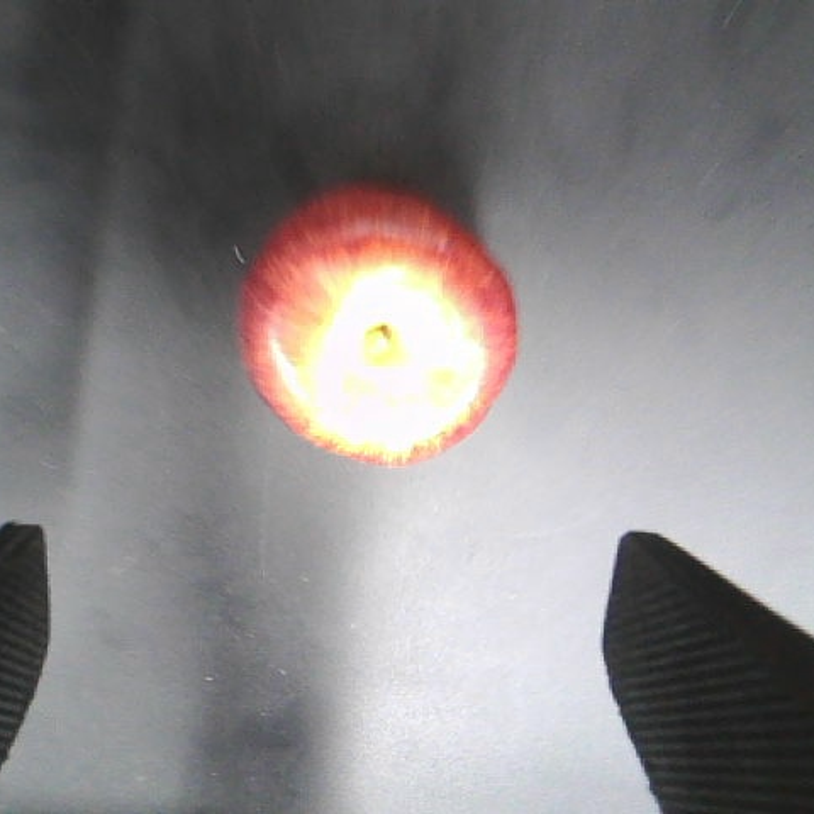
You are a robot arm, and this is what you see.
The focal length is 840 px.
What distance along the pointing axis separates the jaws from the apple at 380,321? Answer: Roughly 99 millimeters ahead of the tips.
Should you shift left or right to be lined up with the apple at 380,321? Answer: It's right for the apple at 380,321.
